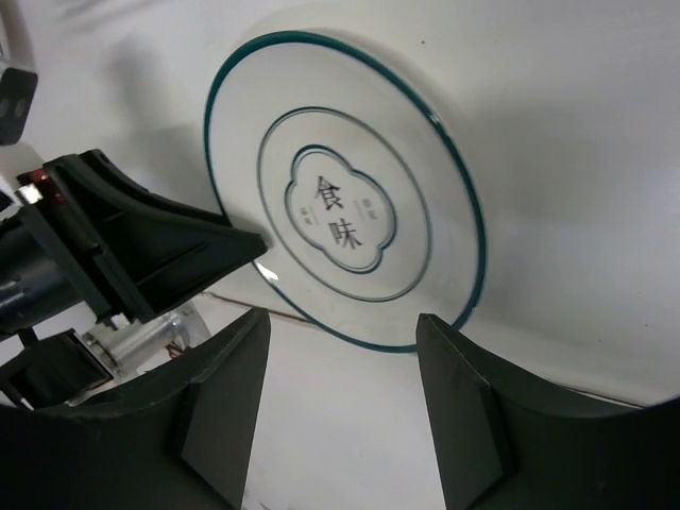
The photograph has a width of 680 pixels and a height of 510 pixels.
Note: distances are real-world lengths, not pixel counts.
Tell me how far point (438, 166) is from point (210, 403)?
5.38 inches

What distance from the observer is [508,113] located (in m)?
0.153

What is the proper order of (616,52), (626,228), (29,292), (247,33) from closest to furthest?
(616,52) < (626,228) < (247,33) < (29,292)

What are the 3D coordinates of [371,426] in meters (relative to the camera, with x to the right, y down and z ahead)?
(0.019, 0.135, 0.339)

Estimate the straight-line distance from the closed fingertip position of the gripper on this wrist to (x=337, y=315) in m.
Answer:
0.128

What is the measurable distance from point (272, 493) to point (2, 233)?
592mm

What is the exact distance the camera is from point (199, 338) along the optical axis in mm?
447

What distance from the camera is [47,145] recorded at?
45.6cm

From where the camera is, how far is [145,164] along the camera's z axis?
0.342 meters

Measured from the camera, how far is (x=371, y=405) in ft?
1.049

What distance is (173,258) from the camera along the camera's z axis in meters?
0.247

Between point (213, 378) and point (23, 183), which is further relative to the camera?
point (23, 183)

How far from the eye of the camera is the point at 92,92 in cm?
33.2

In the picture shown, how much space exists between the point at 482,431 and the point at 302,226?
7.66 inches

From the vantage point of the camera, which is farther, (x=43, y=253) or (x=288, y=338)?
(x=288, y=338)

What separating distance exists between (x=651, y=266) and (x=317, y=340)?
222mm

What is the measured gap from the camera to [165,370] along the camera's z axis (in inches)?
3.56

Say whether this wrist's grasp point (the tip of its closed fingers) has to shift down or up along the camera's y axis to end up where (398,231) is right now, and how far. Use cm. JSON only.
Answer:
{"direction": "up", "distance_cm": 3.6}

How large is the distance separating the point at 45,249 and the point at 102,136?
0.190 meters

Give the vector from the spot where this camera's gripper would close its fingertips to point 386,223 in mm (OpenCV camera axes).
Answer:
(23, -40, 67)

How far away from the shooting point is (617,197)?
0.479 ft

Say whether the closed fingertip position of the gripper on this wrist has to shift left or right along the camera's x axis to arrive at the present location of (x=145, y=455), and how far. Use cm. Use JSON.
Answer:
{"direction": "left", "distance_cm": 2.6}

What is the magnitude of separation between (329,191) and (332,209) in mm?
11

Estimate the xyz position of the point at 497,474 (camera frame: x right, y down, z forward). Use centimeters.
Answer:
(2.5, 3.6, 7.0)

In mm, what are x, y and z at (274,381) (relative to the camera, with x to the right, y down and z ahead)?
(-72, 120, 411)

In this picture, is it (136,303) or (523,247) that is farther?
(136,303)

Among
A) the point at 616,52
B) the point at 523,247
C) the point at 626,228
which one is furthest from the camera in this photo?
the point at 523,247
